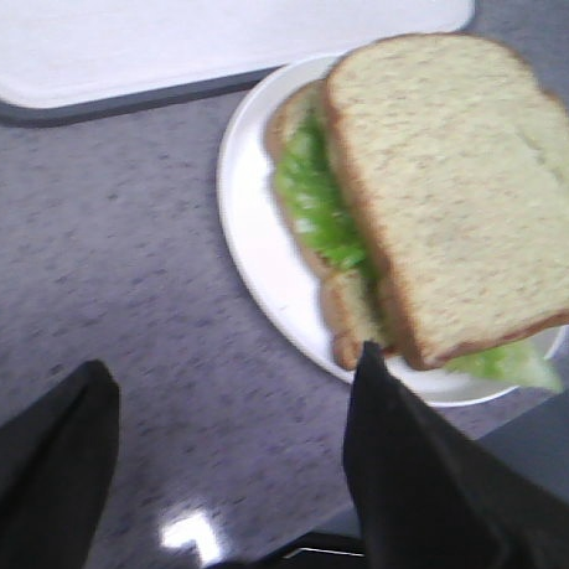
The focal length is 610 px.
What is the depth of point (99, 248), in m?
0.260
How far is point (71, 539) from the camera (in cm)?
9.6
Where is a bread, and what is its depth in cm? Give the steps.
Pixel: (469, 186)
Opposite edges: (429, 35), (531, 334)
Size in pixels = √((531 - 429)² + (334 - 35)²) = 316 px
Real size ≈ 13.8 cm
Distance = focal length · real size / size in pixels = 610 · 13.8 / 316 = 26.6 cm
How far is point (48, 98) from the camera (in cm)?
26.9
